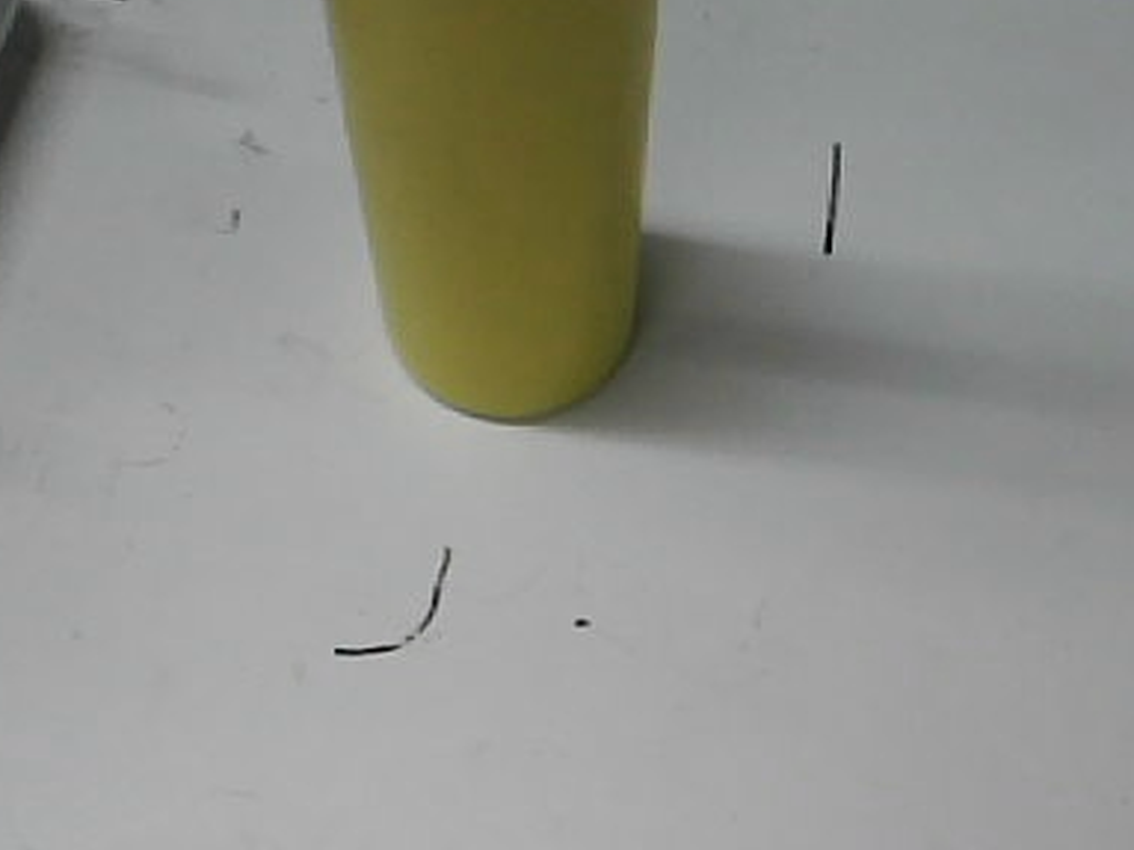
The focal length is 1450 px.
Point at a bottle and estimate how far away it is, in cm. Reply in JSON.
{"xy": [492, 48], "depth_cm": 25.4}
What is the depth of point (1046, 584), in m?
0.358
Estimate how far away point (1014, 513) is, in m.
0.366
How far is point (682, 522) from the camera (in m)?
0.357
